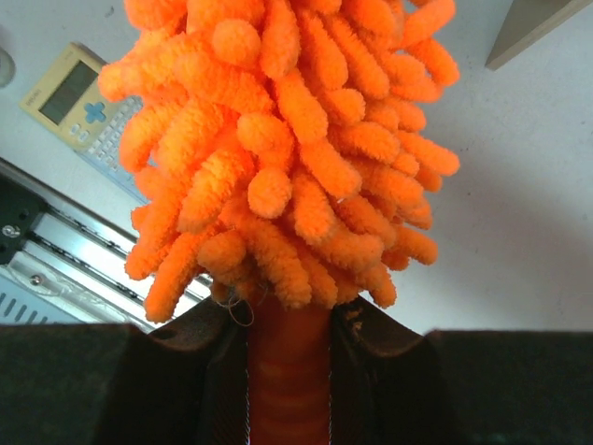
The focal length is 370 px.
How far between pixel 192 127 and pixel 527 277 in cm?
39.9

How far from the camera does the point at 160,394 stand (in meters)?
0.045

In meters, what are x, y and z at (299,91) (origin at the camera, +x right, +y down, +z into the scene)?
(0.001, -0.029, 0.083)

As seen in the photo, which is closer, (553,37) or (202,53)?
(202,53)

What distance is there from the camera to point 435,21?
10.1cm

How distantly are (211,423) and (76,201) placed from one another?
1.143ft

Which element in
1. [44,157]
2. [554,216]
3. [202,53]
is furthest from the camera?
[554,216]

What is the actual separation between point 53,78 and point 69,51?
28 millimetres

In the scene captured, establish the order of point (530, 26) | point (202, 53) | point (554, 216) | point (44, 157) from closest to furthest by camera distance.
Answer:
point (202, 53), point (530, 26), point (44, 157), point (554, 216)

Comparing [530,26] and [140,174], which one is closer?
[140,174]

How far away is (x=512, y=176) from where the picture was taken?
37.5 cm

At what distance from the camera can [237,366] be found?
3.10 inches

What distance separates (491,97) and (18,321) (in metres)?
0.509

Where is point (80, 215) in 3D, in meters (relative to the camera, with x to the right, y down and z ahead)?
(-0.205, -0.007, 0.348)

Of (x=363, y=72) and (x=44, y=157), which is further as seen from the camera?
(x=44, y=157)

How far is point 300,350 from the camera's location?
0.102m

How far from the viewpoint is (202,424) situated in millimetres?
62

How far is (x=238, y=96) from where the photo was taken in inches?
3.15

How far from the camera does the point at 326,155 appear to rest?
0.086 metres

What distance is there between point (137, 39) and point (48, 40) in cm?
8.3

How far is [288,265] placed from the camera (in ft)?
0.287

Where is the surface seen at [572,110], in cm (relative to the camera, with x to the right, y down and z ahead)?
(28.5, -11.5, 38.0)

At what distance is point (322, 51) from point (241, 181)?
0.035 metres
